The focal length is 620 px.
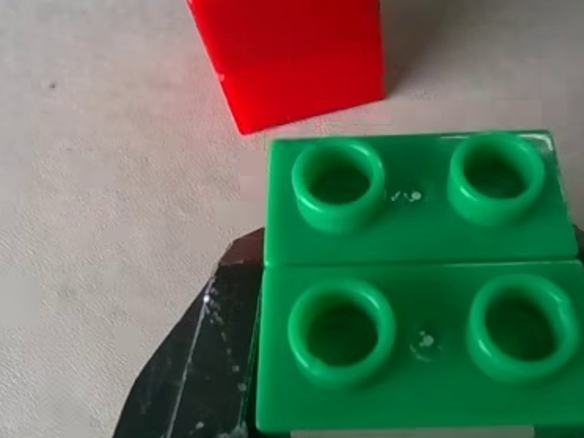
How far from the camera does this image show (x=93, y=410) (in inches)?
4.32

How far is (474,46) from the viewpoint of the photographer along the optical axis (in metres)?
0.130

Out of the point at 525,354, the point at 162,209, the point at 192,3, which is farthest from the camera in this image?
the point at 162,209

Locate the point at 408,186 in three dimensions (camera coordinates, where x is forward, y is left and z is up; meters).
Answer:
(0.072, -0.014, 0.004)

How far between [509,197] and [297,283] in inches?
1.06

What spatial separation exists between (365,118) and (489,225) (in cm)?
6.5

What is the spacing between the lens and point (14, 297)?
0.399ft

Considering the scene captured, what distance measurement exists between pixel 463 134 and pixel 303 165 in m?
0.020

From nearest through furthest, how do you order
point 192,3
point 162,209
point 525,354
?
point 525,354, point 192,3, point 162,209

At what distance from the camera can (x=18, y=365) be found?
115 millimetres

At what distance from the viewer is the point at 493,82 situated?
126 millimetres

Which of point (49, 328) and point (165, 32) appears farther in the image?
point (165, 32)

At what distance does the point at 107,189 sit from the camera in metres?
0.129

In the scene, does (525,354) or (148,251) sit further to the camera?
(148,251)

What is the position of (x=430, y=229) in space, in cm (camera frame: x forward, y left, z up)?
(6.9, -1.6, -0.1)

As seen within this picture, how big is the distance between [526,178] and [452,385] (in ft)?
0.085

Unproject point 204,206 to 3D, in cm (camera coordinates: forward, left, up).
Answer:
(12.5, 1.7, 0.3)

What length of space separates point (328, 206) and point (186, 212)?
0.200 feet

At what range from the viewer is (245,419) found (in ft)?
0.203

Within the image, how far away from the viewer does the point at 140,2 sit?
150 millimetres

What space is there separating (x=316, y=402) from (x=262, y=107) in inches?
3.06

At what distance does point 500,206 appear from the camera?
2.63 inches

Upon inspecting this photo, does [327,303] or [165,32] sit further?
[165,32]
